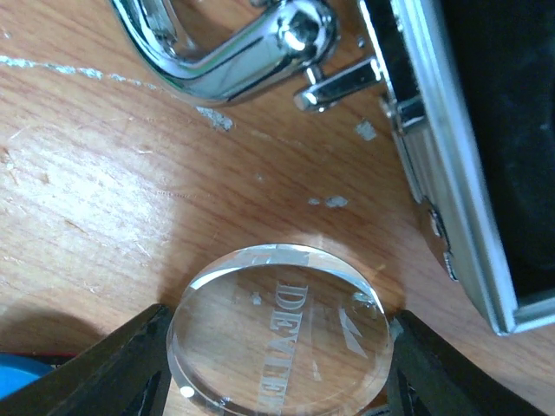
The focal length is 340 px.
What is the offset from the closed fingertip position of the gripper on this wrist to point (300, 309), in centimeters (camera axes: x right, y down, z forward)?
(0.5, -0.5, -0.7)

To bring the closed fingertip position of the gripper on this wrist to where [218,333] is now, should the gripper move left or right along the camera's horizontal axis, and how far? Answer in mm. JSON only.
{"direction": "left", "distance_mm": 18}

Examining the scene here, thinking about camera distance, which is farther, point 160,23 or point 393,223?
point 393,223

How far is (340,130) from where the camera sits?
0.245ft

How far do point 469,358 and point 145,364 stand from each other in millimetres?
90

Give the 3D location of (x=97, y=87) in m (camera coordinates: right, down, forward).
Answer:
(-0.038, -0.026, 0.072)

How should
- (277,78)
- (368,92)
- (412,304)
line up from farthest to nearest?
(412,304), (368,92), (277,78)

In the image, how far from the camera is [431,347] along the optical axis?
2.62 inches

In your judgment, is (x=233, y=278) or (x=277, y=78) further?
(x=233, y=278)

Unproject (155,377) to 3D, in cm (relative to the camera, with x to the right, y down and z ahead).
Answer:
(-2.6, 3.7, 7.2)

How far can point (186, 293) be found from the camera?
9.0 cm

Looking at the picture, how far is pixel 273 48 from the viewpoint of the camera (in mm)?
46

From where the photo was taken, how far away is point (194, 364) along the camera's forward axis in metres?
0.096

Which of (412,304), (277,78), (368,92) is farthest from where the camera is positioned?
(412,304)

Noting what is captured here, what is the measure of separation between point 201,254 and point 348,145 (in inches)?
1.79

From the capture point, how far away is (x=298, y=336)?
9.2 cm

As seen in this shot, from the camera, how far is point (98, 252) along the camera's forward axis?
88mm

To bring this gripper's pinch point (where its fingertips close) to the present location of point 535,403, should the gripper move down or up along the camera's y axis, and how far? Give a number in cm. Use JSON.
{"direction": "down", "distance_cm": 2.9}

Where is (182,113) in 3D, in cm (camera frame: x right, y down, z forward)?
(-2.1, -2.0, 7.4)

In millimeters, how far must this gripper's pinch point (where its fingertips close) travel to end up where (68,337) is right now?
64

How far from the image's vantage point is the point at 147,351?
0.068 metres

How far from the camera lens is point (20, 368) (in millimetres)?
88

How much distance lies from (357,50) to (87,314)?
98 millimetres

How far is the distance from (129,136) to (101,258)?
35mm

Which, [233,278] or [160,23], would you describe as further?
[233,278]

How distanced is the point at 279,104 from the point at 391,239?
0.043 metres

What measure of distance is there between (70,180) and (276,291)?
0.057 metres
